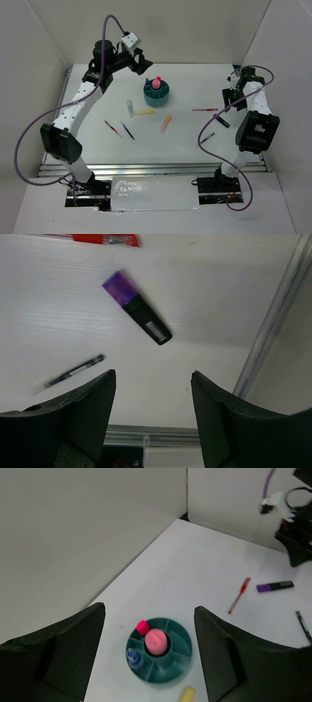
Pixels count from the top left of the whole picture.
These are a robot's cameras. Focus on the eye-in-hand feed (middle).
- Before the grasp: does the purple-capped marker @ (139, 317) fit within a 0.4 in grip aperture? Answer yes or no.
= no
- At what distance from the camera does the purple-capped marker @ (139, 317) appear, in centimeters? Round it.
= 23
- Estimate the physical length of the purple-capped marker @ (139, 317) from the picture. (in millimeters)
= 102
